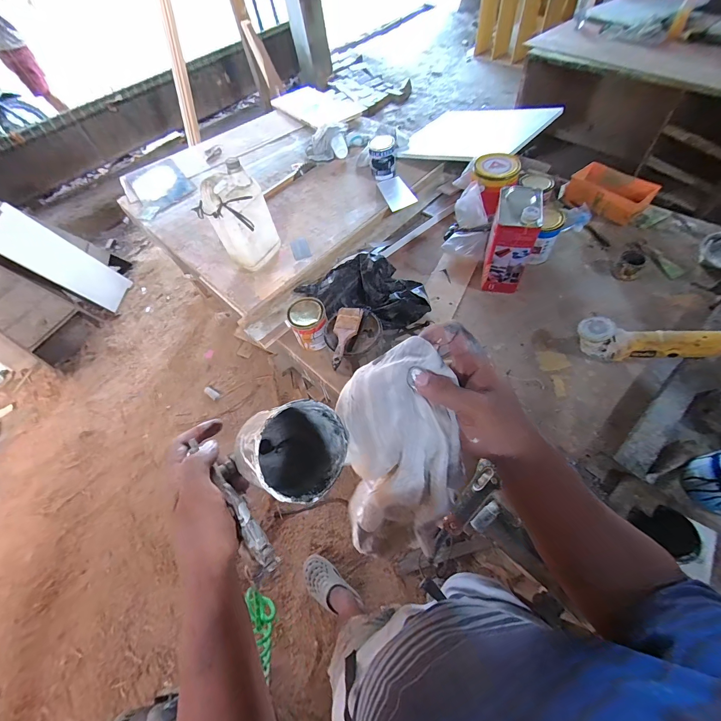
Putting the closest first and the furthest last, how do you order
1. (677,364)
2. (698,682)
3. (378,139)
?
(698,682), (677,364), (378,139)

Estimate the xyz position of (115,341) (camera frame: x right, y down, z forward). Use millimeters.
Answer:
(-1569, -123, 2056)

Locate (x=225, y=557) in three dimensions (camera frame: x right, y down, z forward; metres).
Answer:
(-0.120, 0.175, 0.285)

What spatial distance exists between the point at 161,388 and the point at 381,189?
5.219 ft

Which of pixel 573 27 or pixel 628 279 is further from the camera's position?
pixel 573 27

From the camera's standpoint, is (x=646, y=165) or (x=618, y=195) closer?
(x=618, y=195)

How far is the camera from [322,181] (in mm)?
1409

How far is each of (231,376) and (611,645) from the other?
185.3 centimetres

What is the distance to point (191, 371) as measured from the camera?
6.213ft

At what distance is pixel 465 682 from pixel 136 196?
1950 mm

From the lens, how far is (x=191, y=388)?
6.045 feet

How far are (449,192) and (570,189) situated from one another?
0.410 meters

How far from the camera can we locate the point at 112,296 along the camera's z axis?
7.161 ft

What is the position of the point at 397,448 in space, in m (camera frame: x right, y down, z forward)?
(0.034, 0.080, 0.291)

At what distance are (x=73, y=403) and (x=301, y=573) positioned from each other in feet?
5.419

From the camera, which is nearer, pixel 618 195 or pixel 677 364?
pixel 677 364

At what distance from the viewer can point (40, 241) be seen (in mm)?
1875

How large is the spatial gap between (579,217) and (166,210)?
1.641 metres

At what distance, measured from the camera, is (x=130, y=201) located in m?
1.475

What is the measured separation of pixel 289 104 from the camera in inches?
66.00

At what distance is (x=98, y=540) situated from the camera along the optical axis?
1.461 m

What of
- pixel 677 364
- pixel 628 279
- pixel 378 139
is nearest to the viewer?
pixel 677 364

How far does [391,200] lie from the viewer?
3.905 ft
